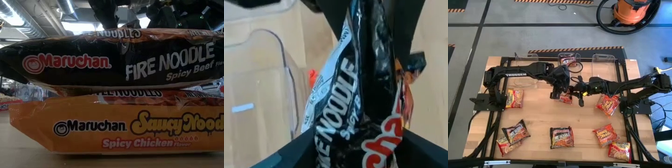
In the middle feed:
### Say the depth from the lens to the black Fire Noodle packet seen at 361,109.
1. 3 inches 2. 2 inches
1

